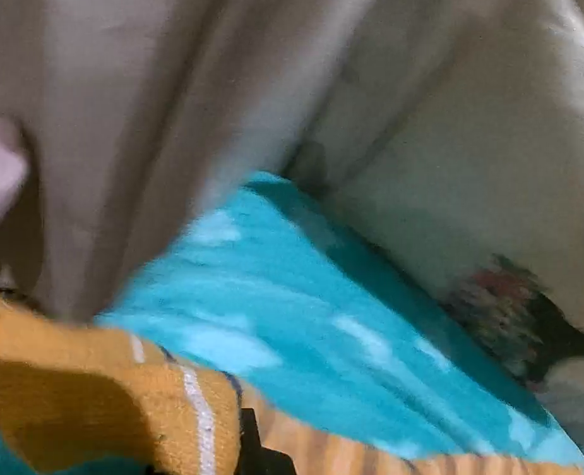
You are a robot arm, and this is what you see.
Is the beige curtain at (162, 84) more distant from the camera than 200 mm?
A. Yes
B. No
A. Yes
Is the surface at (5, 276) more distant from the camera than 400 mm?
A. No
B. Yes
B. Yes
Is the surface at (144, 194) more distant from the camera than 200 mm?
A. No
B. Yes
B. Yes
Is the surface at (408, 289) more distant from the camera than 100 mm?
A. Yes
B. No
A. Yes
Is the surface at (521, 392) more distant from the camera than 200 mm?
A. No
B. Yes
B. Yes
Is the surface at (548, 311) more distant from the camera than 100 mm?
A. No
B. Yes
B. Yes
